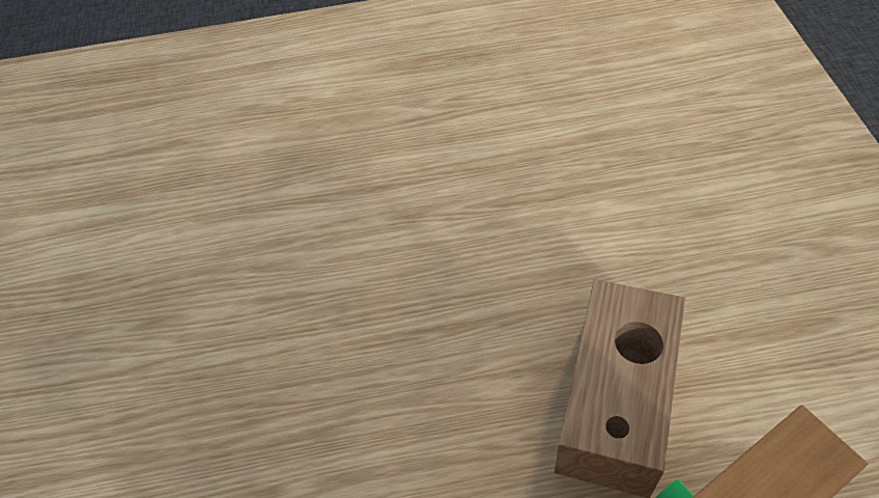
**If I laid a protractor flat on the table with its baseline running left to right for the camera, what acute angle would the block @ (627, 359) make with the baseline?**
73 degrees

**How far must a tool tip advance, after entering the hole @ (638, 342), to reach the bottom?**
3.2 centimetres

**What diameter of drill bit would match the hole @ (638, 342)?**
2.5 centimetres

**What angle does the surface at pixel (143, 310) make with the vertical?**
90 degrees

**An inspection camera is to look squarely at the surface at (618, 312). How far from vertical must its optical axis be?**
0 degrees

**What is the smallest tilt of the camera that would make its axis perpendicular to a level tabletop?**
36 degrees

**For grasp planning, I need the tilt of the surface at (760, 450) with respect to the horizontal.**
1 degree

